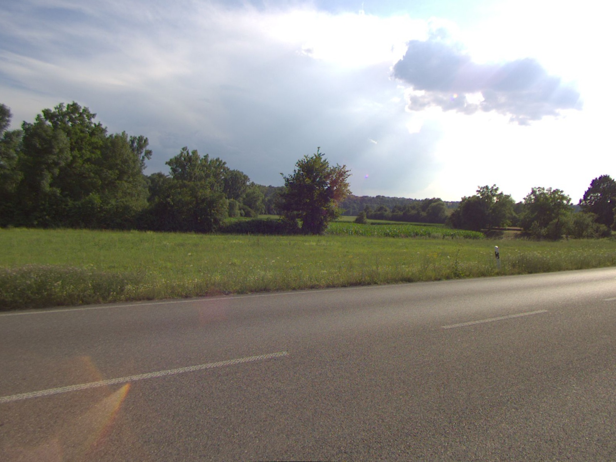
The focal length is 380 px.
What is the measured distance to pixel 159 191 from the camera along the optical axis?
123 feet

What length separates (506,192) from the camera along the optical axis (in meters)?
77.1

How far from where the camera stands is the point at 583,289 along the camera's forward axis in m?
10.5

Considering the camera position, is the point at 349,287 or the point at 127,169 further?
the point at 127,169

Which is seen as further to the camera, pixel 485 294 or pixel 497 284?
pixel 497 284

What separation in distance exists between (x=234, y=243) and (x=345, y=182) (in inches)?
922

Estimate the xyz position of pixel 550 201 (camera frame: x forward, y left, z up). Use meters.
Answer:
(71.59, -44.98, 5.25)

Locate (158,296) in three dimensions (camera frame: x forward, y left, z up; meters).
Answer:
(7.71, 3.09, -1.29)

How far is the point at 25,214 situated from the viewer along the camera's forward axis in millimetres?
33545

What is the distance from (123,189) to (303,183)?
20754 mm

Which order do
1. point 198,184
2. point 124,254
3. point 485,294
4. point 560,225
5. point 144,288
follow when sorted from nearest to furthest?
point 144,288 → point 485,294 → point 124,254 → point 198,184 → point 560,225

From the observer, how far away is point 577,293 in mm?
9634

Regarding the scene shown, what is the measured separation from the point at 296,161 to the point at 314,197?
4570 mm

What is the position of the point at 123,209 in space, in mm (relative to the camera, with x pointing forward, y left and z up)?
(36224, 17899, 2028)

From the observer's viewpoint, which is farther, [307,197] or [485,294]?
[307,197]

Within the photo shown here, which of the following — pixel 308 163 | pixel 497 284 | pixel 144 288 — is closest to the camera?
pixel 144 288

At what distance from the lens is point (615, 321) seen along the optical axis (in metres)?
6.72

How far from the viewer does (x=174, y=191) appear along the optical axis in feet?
123

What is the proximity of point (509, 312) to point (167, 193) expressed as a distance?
35.1m

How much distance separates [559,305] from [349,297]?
4.40m

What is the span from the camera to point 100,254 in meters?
12.5

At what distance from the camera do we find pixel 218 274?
29.3 ft

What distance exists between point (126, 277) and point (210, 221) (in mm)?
30635
